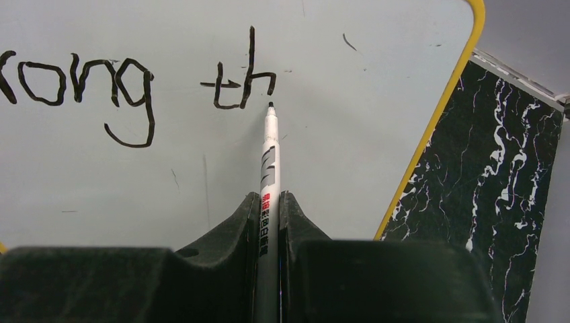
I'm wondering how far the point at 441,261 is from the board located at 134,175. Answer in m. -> 0.221
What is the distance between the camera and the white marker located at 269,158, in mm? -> 146
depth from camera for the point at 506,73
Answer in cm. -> 50.3
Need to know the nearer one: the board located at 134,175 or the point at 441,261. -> point at 441,261
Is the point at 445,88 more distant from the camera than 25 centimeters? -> Nope.
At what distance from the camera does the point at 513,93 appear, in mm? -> 485
